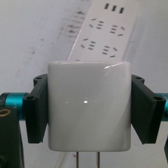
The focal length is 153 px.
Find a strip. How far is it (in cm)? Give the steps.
Pixel: (107, 31)
Opposite edges: (82, 23), (128, 39)
Size in the image = √((128 - 82)² + (39 - 23)²) = 49 px
Physical size ≈ 8.5 cm
Distance from the camera = focal length × physical size / size in the image = 153 × 8.5 / 49 = 26.5 cm
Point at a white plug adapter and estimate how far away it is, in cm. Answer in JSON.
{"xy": [89, 105], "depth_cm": 8.8}
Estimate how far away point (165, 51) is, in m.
0.279
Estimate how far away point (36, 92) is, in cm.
7.9
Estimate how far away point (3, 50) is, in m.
0.305
